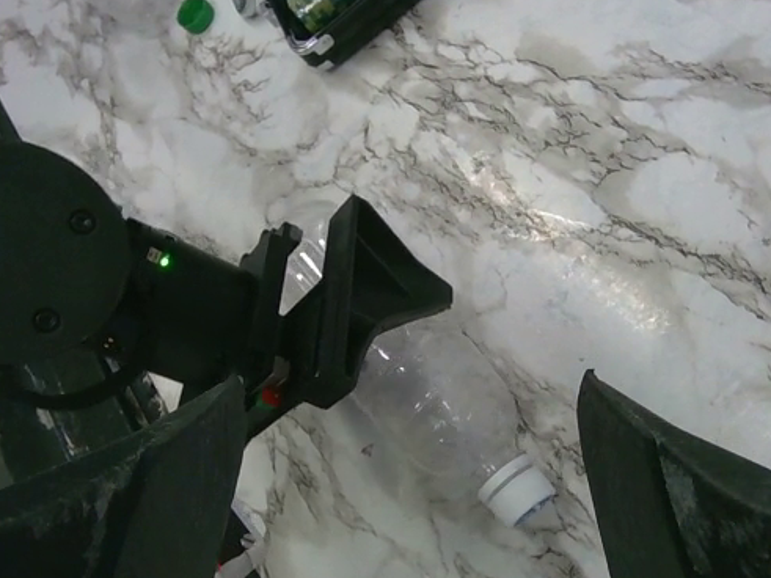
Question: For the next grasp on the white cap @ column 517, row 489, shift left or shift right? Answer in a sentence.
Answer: The answer is right.

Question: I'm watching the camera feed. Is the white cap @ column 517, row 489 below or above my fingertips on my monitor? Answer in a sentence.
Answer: The white cap @ column 517, row 489 appears below the fingertips in the 2D image.

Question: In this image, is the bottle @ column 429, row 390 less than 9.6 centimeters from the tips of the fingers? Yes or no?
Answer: no

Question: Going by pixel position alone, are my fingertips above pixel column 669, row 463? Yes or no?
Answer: Yes.

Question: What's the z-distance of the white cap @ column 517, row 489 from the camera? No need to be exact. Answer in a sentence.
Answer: The white cap @ column 517, row 489 sits about 31 centimeters away.

